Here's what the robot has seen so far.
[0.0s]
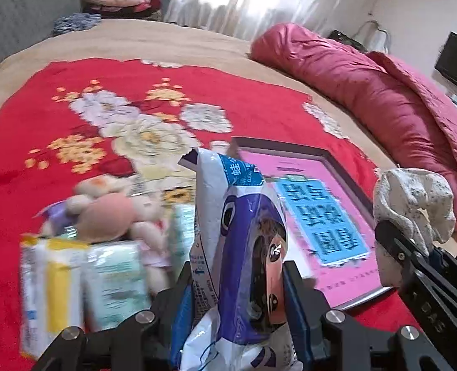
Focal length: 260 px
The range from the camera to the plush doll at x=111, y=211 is 20.3 cm.
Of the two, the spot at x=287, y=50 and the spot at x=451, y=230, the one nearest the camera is the spot at x=451, y=230.
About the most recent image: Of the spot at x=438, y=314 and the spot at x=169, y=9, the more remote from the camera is the spot at x=169, y=9.
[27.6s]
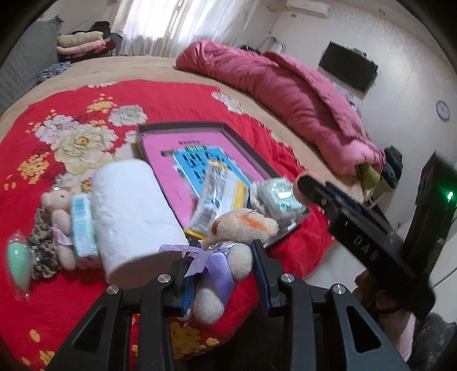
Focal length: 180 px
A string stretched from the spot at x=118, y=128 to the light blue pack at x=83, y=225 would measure 29.2 cm.
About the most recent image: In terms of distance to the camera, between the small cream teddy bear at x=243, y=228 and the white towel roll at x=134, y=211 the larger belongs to the white towel roll.
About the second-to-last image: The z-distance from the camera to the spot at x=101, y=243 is 18.8 cm.
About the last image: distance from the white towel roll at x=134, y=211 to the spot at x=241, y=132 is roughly 41.3 cm
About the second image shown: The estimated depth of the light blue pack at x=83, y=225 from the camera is 13.0 cm.
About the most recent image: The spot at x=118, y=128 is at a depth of 32.4 cm.
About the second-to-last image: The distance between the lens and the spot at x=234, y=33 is 255.3 cm.
